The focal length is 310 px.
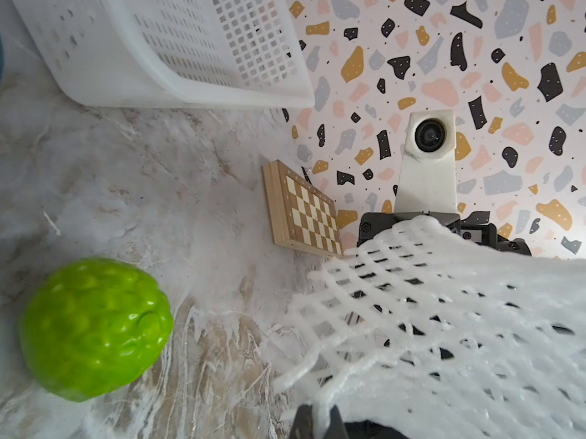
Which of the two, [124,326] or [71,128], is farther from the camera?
[71,128]

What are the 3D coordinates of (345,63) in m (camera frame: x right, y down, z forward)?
(0.110, -0.292, 0.640)

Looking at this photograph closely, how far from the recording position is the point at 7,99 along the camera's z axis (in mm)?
218

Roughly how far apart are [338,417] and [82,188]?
23.8cm

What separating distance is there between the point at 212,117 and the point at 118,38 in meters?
0.238

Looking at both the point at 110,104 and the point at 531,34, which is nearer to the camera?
the point at 110,104

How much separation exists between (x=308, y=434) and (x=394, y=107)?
642mm

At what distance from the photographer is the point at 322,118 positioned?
67.5 centimetres

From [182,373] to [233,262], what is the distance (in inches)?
5.07

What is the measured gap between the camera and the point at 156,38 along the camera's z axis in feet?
1.162

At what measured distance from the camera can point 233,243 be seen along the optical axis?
372mm

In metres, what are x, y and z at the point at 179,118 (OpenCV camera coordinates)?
(-0.119, -0.100, 0.356)

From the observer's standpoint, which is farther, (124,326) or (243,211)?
(243,211)

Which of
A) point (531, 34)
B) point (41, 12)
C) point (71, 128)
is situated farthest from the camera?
point (531, 34)

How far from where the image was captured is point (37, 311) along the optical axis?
0.537 feet

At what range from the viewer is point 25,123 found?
222mm

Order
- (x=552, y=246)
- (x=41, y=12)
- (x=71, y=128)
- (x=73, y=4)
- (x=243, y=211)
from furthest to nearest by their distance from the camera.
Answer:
(x=552, y=246) > (x=243, y=211) > (x=71, y=128) > (x=41, y=12) > (x=73, y=4)

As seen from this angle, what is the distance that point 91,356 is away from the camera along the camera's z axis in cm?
15.7

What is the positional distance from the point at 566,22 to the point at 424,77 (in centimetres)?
23.6

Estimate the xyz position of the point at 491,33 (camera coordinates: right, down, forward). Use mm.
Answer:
(362, -313, 549)

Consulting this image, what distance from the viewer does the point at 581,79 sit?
516 mm

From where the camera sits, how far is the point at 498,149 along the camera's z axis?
0.576 meters

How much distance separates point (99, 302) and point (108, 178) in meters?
0.127
